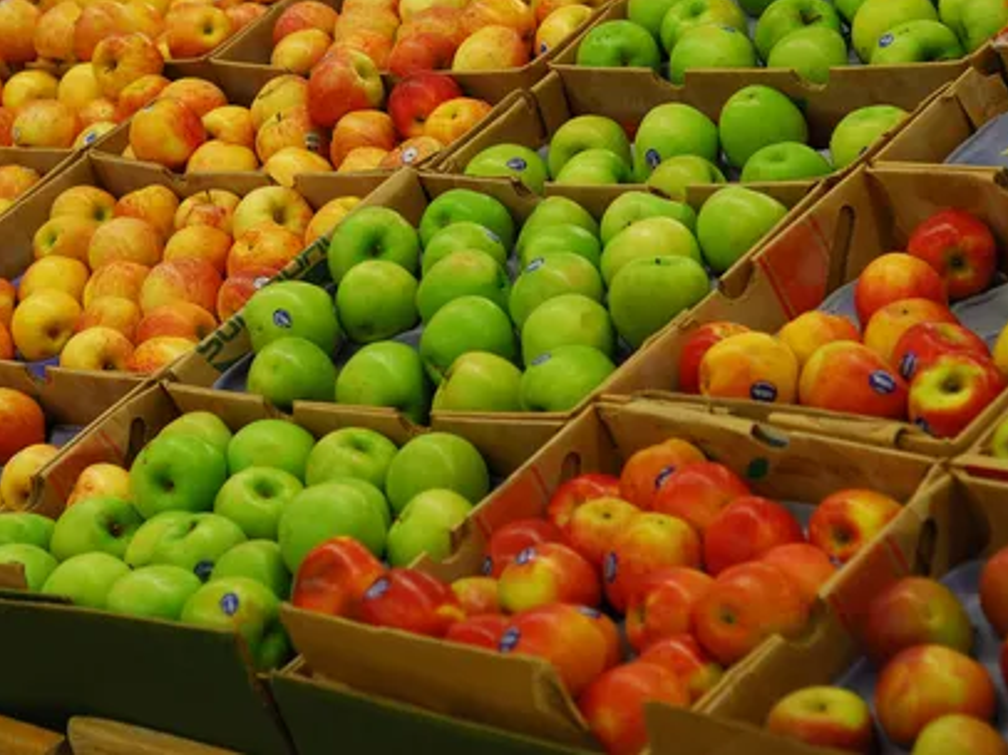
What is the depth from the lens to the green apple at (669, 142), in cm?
258.0
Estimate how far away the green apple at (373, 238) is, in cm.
251.6
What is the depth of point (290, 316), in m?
2.445
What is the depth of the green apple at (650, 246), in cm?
230.1
